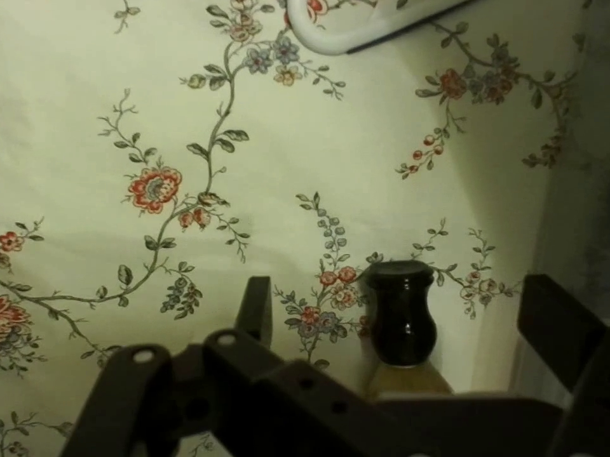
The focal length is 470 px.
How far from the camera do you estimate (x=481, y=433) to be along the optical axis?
0.085m

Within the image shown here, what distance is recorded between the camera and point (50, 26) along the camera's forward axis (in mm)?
213

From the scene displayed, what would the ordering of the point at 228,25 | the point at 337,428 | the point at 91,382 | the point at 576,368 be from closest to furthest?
the point at 337,428, the point at 576,368, the point at 228,25, the point at 91,382

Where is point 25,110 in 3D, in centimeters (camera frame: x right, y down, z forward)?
(-13.0, -5.5, 22.0)

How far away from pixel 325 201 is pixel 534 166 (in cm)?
11.8

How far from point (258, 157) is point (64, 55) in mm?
99

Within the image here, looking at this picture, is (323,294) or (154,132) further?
(323,294)

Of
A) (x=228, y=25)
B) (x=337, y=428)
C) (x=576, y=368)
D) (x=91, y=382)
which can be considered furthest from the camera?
(x=91, y=382)

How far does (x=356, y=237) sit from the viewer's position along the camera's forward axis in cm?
25.7

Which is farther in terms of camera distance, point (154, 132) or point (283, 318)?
point (283, 318)

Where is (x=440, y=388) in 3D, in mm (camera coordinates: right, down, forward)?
(74, 87, 251)

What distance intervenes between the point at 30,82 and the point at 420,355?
23.4 centimetres

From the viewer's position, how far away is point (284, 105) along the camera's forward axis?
235mm

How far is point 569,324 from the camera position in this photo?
129 mm

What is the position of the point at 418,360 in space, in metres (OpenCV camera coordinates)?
(0.062, 0.072, 0.252)

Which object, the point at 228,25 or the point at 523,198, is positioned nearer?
the point at 228,25

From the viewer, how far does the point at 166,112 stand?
22.6cm

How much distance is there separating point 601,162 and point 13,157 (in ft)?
0.994

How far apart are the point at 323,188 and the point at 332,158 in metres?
0.016

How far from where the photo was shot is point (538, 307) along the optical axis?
0.146 m

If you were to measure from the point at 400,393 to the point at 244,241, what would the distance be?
118 mm

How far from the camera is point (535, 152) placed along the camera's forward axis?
0.255 m

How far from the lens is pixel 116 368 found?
0.337 feet
